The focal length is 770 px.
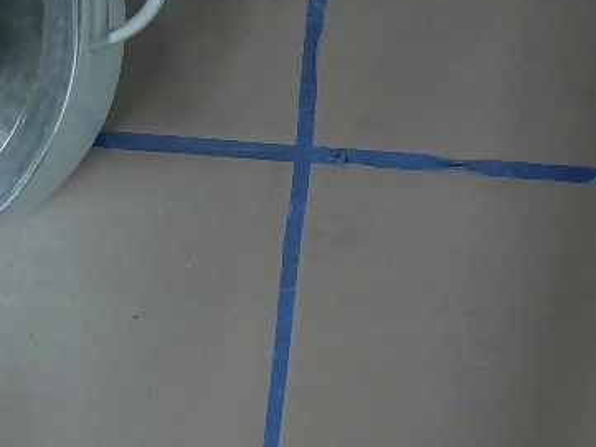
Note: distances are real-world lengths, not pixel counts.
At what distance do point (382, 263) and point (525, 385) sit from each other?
12.4cm

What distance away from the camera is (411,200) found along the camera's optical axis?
472 mm

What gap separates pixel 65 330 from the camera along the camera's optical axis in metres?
0.47

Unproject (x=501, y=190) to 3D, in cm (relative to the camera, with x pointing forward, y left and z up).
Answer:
(47.6, -12.0, 1.9)

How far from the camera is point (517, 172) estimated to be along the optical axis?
18.70 inches

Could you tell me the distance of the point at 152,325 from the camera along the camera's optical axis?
47.2 cm

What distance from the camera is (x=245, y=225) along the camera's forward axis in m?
0.47

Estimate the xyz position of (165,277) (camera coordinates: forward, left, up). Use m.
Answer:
(0.467, 0.081, -0.034)

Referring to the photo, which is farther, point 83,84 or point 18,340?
point 18,340

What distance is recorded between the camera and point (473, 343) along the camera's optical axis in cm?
49.4

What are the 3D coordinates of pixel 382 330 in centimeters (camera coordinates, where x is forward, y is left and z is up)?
(48.7, -5.2, -6.7)

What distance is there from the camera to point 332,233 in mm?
472

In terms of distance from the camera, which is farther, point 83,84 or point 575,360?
point 575,360

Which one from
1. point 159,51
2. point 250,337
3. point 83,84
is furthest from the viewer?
point 250,337

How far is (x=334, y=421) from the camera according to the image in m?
0.50

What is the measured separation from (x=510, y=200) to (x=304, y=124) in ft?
0.43

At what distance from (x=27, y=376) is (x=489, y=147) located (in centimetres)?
31.8

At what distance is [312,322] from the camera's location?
48.1 cm

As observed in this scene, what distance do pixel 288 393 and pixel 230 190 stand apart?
0.14m

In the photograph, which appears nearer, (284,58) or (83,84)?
(83,84)

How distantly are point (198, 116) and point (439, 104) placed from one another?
14.0 cm

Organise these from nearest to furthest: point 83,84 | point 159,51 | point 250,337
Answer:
point 83,84
point 159,51
point 250,337

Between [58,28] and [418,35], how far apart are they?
0.22m
